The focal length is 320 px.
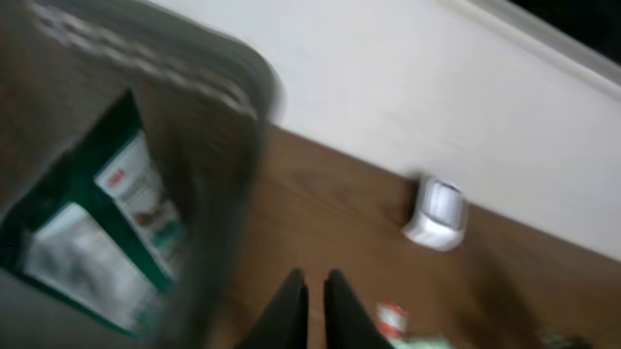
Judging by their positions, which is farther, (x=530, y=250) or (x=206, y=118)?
(x=530, y=250)

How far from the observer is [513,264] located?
2.413 ft

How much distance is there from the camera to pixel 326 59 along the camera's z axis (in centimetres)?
52.1

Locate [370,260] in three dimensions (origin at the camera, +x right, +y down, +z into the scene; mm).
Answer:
(109, 163, 600)

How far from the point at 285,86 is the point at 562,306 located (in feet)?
2.632

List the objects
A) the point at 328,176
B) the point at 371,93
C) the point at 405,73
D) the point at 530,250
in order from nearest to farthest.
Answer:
the point at 405,73 < the point at 371,93 < the point at 328,176 < the point at 530,250

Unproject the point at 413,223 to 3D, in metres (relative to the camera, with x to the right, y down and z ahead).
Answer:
(0.209, 0.101, 0.653)

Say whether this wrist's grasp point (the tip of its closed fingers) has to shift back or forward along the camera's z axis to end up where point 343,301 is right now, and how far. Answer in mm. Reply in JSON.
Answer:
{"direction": "back", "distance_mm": 22}

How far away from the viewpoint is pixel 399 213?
2.237 ft

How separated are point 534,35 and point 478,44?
7.3cm

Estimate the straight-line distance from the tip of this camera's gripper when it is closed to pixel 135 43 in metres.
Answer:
0.344

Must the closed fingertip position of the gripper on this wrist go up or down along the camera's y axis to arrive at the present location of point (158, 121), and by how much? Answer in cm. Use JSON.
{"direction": "up", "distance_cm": 10.5}

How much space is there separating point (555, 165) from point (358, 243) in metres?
0.431

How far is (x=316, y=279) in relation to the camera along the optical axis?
54.4cm

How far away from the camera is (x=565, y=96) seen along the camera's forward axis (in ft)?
1.647

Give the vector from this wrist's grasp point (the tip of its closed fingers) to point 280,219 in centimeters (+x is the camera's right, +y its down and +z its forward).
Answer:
(-5.7, 4.8, 47.9)

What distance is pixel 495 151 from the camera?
0.628m

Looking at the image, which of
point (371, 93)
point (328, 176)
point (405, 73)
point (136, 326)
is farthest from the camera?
point (328, 176)

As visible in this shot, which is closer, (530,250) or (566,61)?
(566,61)

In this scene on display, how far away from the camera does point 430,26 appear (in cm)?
44.8

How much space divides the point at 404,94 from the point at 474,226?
0.398 m

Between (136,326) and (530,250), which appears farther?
(530,250)

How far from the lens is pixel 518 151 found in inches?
24.31

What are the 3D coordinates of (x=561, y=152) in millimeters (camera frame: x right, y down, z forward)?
(479, -43, 601)

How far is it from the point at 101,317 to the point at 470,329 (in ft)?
2.040

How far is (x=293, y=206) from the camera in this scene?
23.47 inches

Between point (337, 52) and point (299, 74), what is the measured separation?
8.1cm
